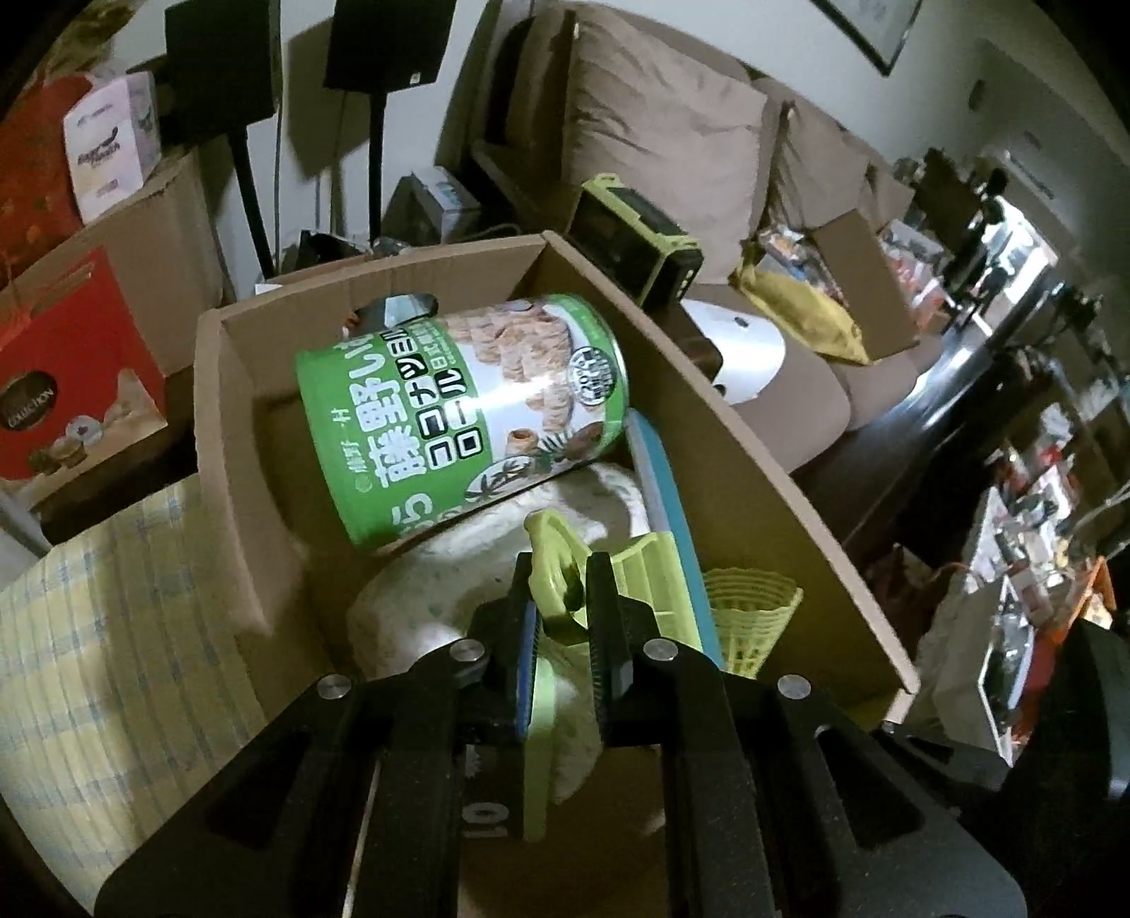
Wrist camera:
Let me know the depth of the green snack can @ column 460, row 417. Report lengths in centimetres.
16.8 centimetres
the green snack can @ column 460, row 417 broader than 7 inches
no
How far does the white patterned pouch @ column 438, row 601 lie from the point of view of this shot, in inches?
6.5 inches
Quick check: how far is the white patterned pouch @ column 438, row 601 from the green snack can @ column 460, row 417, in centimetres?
7.5 centimetres
